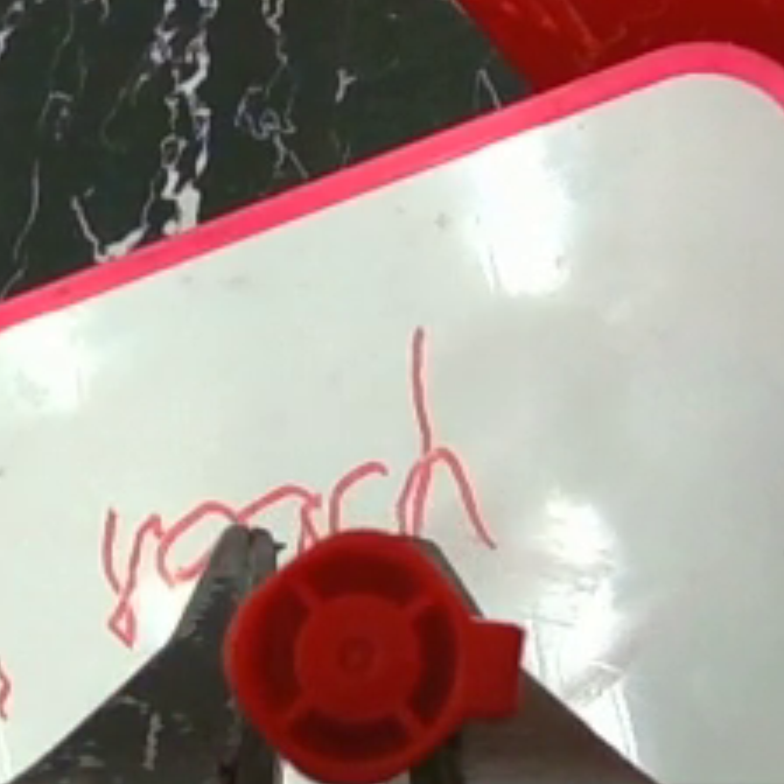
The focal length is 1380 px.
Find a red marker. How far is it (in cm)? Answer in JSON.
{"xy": [369, 656], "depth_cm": 9.1}
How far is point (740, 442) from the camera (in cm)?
25.9
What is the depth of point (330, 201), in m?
0.28
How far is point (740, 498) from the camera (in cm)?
26.0
